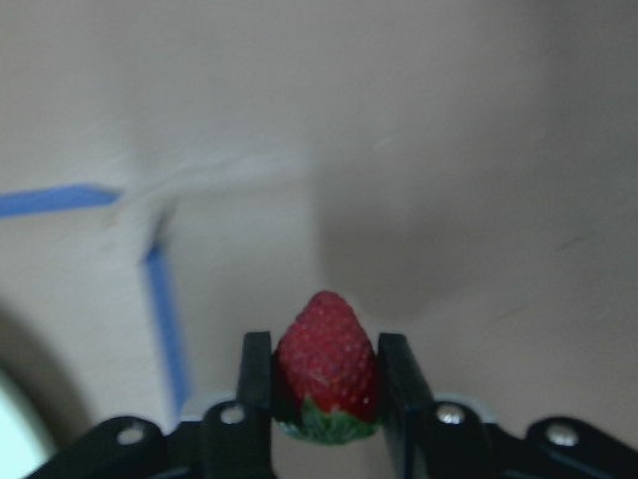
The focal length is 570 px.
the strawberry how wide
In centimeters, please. About 2.4 centimetres.
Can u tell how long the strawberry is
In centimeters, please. About 4.0 centimetres.
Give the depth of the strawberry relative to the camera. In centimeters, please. About 13.5 centimetres.
